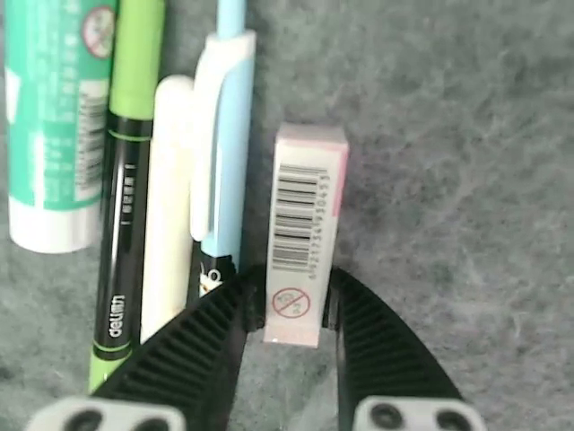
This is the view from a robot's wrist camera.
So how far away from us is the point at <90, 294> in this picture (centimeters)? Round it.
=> ~12 cm.
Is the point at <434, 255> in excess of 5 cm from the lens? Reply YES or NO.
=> YES.
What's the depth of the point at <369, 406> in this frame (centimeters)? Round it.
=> ~7 cm.
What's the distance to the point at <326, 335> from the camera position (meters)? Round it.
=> ~0.13 m.
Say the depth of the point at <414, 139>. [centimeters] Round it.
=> ~10 cm.
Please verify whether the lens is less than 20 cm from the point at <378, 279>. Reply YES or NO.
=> YES.
